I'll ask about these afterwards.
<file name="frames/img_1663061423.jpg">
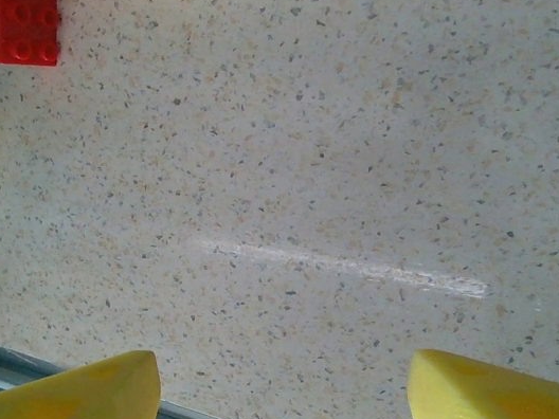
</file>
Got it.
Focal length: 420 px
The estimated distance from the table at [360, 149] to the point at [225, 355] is 0.14 m.
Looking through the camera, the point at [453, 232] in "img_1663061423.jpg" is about 0.18 m away.
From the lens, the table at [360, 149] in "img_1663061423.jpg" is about 0.18 m away.
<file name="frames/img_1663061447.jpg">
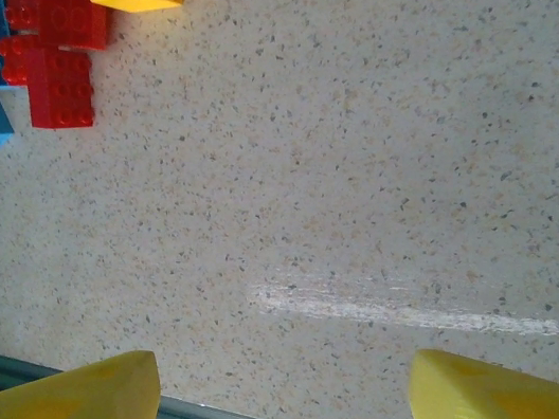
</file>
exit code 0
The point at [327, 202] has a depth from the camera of 0.22 m.
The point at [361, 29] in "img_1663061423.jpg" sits 0.17 m from the camera.
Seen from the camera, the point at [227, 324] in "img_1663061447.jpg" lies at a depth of 0.27 m.
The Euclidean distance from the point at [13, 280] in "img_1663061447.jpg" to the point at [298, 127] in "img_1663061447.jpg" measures 0.31 m.
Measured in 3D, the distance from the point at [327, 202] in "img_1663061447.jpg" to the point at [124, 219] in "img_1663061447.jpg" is 0.15 m.
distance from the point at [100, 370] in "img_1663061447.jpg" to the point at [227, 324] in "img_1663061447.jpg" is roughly 0.19 m
